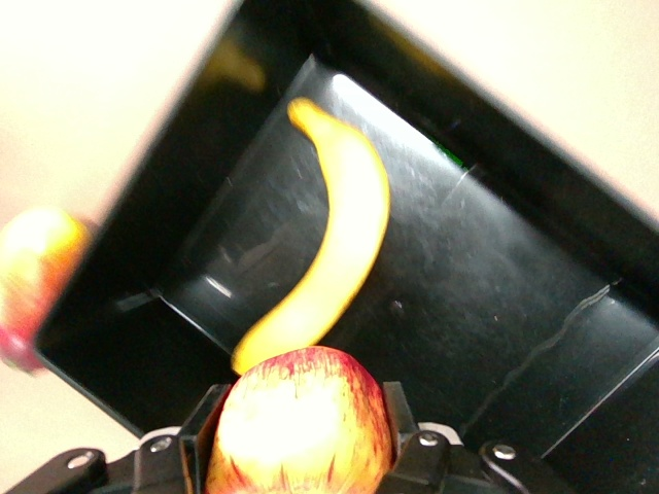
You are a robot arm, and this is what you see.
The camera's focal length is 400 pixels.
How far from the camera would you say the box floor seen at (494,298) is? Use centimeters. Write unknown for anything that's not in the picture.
27.1 cm
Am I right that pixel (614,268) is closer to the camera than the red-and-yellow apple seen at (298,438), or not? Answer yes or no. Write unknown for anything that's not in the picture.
no
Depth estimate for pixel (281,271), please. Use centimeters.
29.0 cm
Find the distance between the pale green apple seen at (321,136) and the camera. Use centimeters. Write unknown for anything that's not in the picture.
unknown
